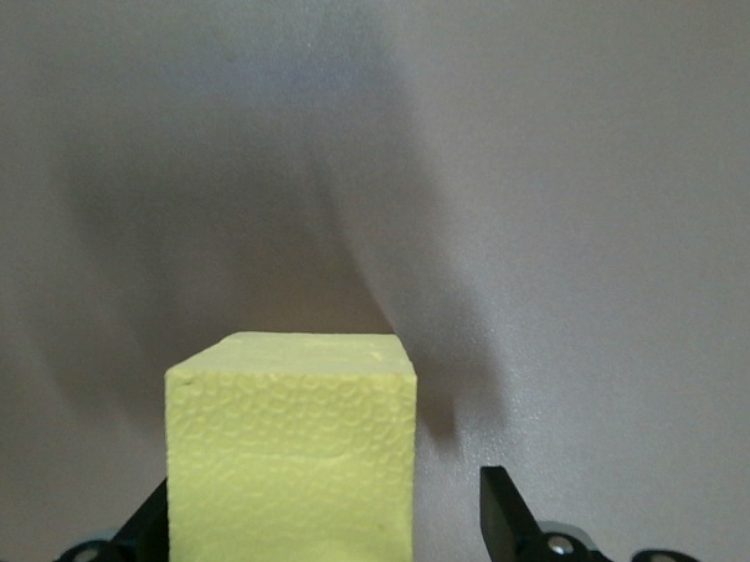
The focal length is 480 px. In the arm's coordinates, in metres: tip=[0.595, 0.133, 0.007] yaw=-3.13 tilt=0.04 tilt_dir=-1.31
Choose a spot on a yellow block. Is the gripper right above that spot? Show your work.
Yellow block: pixel (292, 465)
Going straight down, the gripper lands at: (339, 474)
Error right in the picture ≈ -0.006 m
Error up in the picture ≈ 0.027 m
Picture right, in the arm's axes = (cos(yaw), sin(yaw)) = (cos(-3.13), sin(-3.13)) = (-1.000, -0.012)
Picture up, in the arm's axes = (-sin(yaw), cos(yaw)) = (0.012, -1.000)
Move = error right * picture right + error up * picture up = -0.006 * (-1.000, -0.012) + 0.027 * (0.012, -1.000) = (0.006, -0.027) m
New position = tip + move = (0.595, 0.133) + (0.006, -0.027) = (0.601, 0.106) m
Length of the move = sqrt(0.006^2 + (-0.027)^2) = 0.028 m
Lined up (within 0.02 m)? 0.028 >= 0.02, so no
